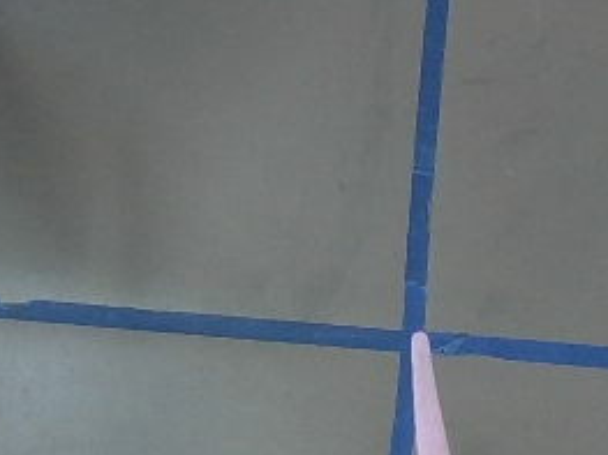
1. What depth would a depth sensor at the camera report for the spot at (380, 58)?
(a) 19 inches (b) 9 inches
(a)
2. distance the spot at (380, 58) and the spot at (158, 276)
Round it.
6 inches
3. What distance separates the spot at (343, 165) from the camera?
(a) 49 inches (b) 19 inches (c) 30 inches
(b)
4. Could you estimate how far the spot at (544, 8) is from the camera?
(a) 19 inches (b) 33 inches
(a)
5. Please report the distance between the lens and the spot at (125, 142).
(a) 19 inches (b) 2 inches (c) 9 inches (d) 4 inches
(a)
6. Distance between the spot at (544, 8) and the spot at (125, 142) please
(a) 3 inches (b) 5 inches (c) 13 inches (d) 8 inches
(d)
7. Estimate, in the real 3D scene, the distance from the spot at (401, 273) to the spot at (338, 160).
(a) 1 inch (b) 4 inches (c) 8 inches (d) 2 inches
(d)
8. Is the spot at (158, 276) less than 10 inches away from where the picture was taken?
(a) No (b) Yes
(a)
